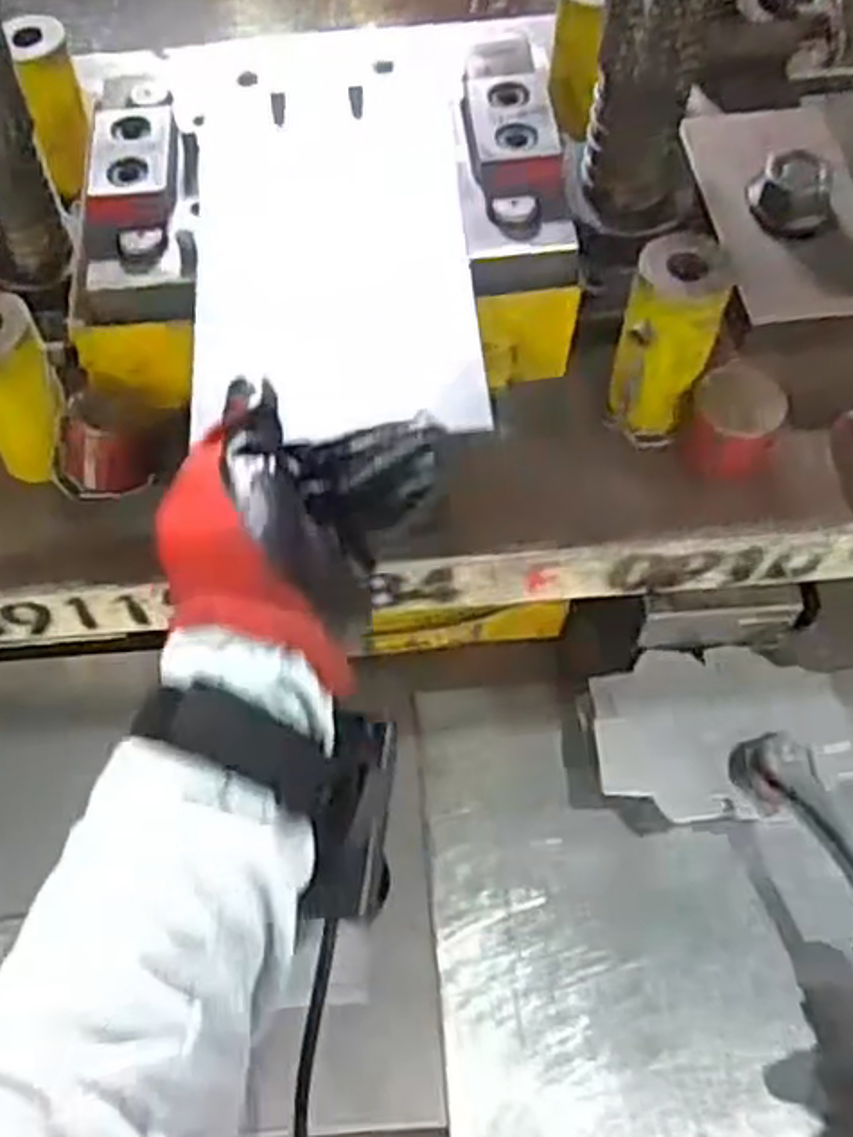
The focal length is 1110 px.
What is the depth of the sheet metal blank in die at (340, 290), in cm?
49.7
